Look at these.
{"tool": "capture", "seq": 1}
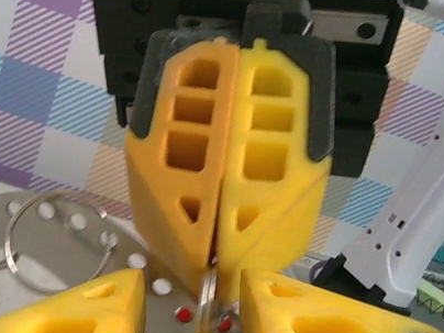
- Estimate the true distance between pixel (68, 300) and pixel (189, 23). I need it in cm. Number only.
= 9.1
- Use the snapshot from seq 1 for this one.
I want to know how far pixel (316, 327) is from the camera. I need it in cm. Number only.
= 7.6
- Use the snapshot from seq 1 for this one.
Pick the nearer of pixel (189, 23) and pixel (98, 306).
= pixel (98, 306)
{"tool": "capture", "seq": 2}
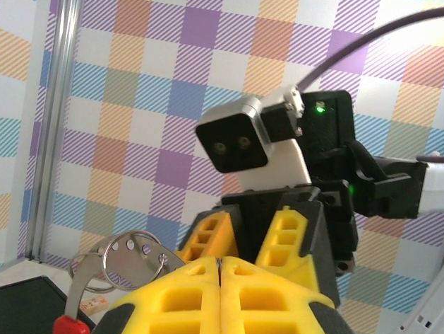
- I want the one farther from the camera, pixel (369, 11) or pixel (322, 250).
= pixel (369, 11)
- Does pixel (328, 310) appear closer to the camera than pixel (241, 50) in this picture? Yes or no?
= Yes
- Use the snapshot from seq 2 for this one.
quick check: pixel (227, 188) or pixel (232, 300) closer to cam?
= pixel (232, 300)
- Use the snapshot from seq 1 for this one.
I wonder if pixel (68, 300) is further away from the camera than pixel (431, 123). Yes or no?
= No
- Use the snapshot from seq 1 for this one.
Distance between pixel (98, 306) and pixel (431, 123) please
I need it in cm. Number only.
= 78.1
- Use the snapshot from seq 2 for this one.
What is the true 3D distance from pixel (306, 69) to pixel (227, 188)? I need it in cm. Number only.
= 34.1
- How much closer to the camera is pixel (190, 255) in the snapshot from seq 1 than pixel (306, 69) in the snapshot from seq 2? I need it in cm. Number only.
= 56.3
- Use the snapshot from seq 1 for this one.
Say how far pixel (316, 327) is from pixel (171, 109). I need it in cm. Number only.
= 5.9
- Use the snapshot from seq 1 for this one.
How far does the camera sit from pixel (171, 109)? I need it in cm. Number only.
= 10.7
